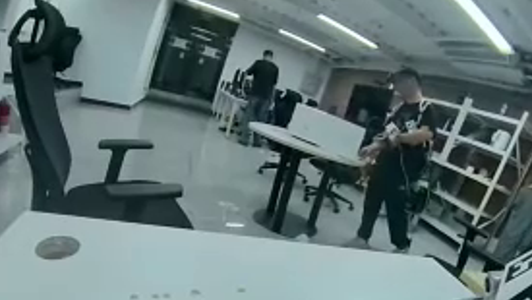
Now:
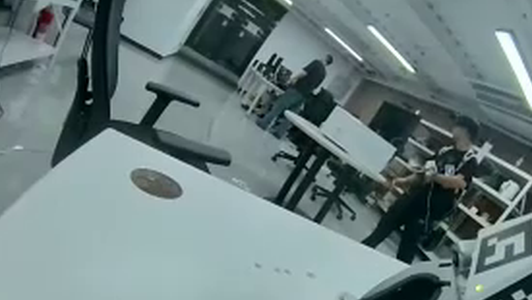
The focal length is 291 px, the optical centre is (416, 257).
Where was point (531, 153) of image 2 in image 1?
[514, 97]
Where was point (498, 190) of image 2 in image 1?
[489, 143]
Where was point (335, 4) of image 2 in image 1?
[280, 4]
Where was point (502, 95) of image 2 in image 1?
[469, 46]
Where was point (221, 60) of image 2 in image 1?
[190, 92]
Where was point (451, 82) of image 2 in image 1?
[417, 47]
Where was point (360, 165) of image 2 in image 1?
[335, 155]
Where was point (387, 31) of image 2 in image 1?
[339, 15]
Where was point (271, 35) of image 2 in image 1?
[231, 52]
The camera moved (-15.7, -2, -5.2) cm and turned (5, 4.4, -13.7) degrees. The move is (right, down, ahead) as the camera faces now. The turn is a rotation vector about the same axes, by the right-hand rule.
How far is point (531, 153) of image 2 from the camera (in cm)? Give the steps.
Same point in image 1: (514, 97)
Lens distortion: too large to triangulate
Depth ~ 437.5 cm
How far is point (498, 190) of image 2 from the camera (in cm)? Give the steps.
Same point in image 1: (489, 143)
Lens distortion: too large to triangulate
Depth ~ 408.8 cm
